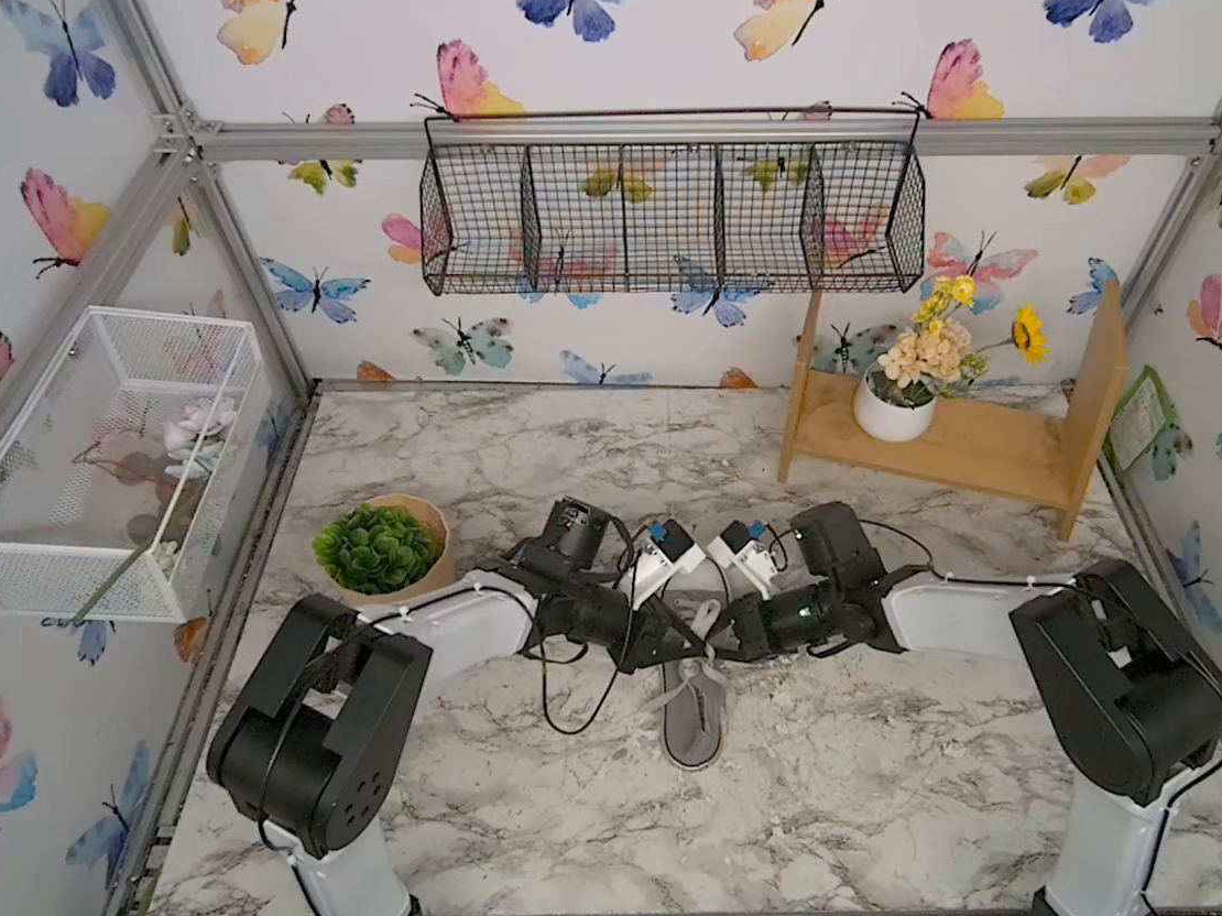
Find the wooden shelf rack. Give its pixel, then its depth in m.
(1043, 453), 1.062 m
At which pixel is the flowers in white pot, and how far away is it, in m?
(934, 357), 0.922 m
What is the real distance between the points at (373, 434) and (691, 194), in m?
0.559
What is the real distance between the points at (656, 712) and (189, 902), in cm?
48.7
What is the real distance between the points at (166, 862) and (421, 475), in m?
0.520
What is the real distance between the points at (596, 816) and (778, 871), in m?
0.190
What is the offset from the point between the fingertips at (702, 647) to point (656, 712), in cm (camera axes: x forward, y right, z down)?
3.1, -4.9, 7.8
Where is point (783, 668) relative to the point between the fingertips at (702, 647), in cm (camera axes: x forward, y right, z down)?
7.8, 9.7, 4.1
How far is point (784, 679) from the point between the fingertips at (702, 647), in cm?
13.1
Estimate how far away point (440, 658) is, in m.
0.572
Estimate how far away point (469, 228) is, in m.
1.031
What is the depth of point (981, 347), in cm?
99.0
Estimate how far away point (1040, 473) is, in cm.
104.4
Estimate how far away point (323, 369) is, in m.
1.252
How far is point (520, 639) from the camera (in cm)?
67.5
